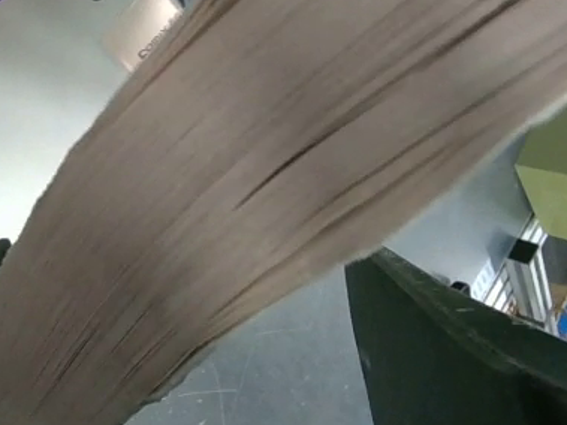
> Is the surface at [190, 130] or the surface at [57, 162] the nearer one?
The surface at [190, 130].
> For the surface at [495, 201] and the surface at [166, 367], which is farther from the camera?
The surface at [495, 201].
> Estimate how far the surface at [495, 201] lies from the surface at [166, 367] in the physical scene. [cm]
69.6 centimeters.
> what is distance of the surface at [454, 18] to the camera
[cm]
7.3 centimeters.
